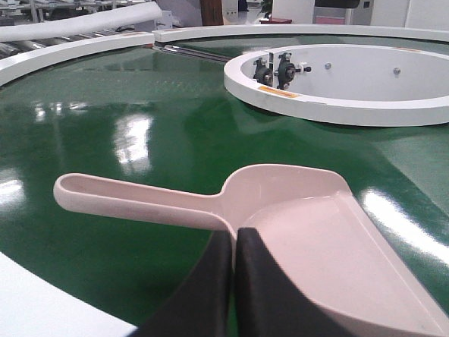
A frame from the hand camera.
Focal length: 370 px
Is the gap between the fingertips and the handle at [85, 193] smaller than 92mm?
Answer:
No.
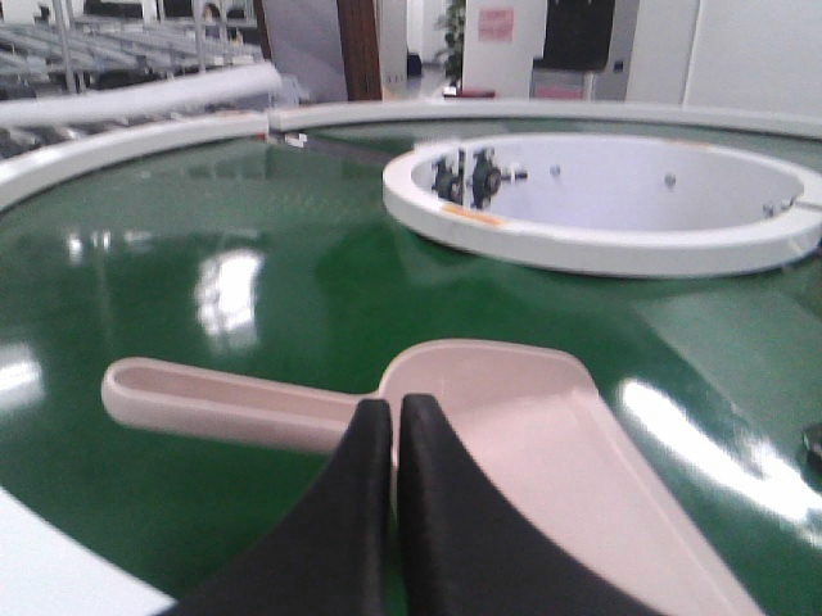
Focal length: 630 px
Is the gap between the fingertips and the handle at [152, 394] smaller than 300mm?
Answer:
Yes.
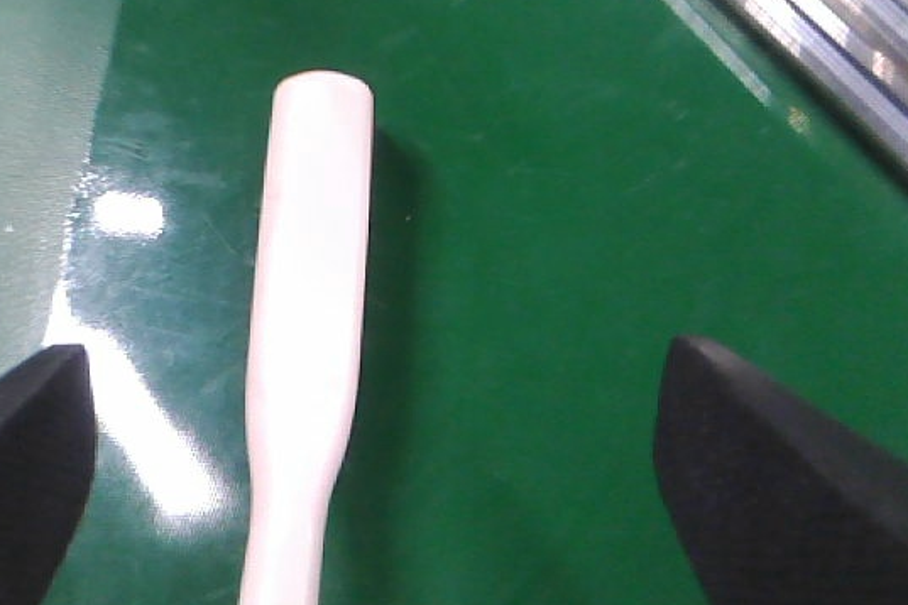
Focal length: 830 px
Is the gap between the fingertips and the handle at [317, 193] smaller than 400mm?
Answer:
Yes.
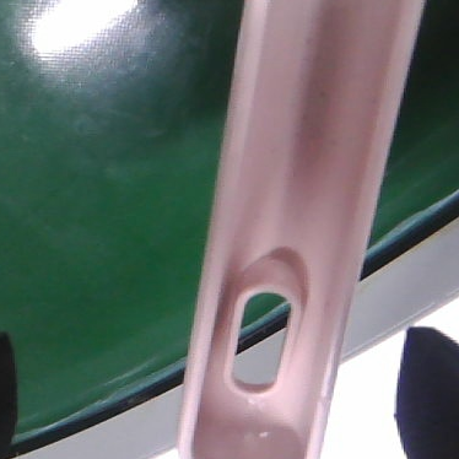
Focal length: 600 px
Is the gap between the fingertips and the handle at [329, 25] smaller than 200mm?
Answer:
Yes.
